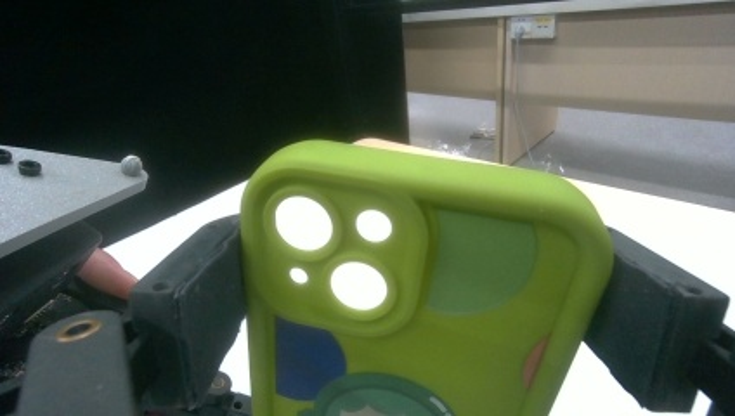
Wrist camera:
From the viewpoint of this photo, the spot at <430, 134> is 231.4 centimetres away.
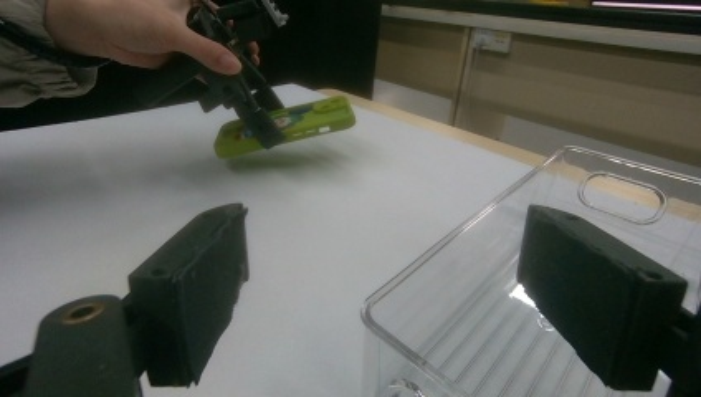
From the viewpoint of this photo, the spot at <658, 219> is 27.0 centimetres away.
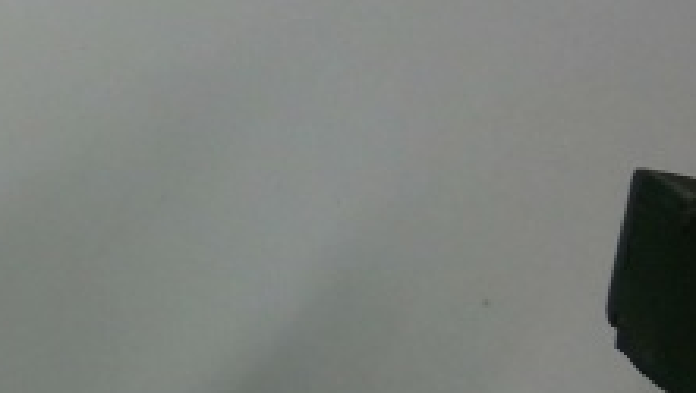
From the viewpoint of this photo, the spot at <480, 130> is 21.2 centimetres away.
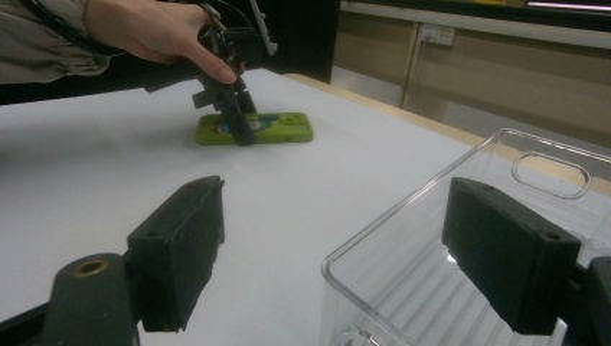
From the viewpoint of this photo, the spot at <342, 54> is 209.4 centimetres away.
